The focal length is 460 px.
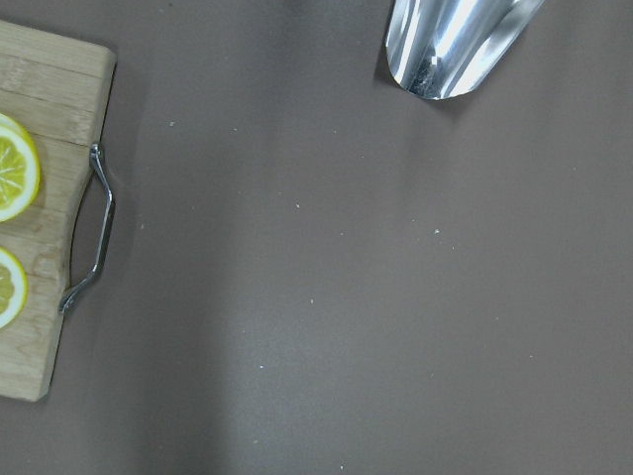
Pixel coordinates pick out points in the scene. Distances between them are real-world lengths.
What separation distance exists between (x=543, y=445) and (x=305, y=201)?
26.3 cm

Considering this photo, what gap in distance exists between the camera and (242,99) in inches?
12.52

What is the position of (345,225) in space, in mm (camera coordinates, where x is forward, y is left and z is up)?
(330, -21, 9)

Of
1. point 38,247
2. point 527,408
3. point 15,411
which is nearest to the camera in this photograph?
point 38,247

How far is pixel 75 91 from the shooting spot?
0.293 metres

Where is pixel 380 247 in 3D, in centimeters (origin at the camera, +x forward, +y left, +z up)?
(33.3, -4.7, -0.7)

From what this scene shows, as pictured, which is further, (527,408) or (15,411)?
(527,408)

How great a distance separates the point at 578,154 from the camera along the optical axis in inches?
13.30

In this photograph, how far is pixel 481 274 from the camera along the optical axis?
34.0cm

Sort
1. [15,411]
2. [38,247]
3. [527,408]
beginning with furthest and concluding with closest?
[527,408] → [15,411] → [38,247]

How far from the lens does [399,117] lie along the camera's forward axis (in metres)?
0.327

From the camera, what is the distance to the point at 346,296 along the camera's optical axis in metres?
0.334

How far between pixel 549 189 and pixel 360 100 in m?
0.155

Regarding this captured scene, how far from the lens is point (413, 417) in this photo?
0.345m

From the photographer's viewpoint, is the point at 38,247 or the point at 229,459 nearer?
the point at 38,247

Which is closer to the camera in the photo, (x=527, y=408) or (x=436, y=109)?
(x=436, y=109)

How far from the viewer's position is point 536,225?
0.340 meters

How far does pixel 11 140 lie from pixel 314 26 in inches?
8.18

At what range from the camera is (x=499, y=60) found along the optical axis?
1.076ft

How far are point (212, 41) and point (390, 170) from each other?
0.500 feet

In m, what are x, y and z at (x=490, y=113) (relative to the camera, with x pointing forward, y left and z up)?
(0.331, -0.126, 0.090)

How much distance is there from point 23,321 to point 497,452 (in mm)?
354

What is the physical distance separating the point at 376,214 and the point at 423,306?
77mm
